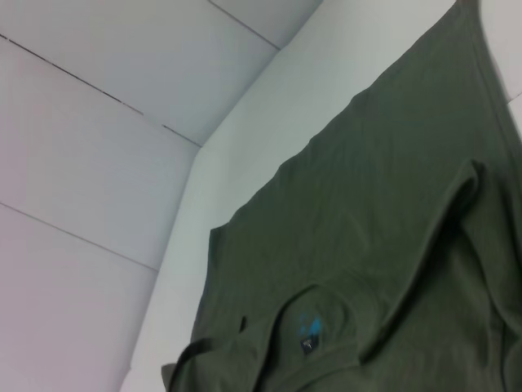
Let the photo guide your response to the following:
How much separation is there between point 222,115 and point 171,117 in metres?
0.130

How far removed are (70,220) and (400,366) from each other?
83.7cm

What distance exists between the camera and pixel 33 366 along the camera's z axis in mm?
858

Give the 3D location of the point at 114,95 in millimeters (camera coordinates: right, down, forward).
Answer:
(-366, -249, 1203)

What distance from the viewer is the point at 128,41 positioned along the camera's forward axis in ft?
3.565

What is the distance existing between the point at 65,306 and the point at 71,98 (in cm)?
48.8

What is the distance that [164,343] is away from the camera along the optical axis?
2.630 ft

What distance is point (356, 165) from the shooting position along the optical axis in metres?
0.526

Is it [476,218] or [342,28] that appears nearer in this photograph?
[476,218]

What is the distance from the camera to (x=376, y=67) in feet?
1.957

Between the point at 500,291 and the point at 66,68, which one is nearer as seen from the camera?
the point at 500,291

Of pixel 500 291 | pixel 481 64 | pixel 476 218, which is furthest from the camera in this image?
pixel 481 64

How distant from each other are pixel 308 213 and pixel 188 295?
0.332 m

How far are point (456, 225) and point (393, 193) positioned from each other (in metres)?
0.108

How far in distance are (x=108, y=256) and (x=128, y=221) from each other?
96mm

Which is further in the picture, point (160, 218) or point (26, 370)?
point (160, 218)

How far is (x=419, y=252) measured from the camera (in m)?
0.339

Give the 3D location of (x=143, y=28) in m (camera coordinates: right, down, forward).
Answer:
(-0.259, -0.359, 1.058)

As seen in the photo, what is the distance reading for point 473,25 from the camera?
46.1 centimetres

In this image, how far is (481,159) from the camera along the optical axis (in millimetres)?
366

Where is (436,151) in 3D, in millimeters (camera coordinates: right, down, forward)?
(143, -39, 418)

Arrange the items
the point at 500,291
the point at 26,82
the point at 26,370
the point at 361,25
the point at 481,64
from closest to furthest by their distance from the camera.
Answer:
1. the point at 500,291
2. the point at 481,64
3. the point at 361,25
4. the point at 26,370
5. the point at 26,82

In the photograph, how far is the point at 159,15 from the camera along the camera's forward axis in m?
1.030
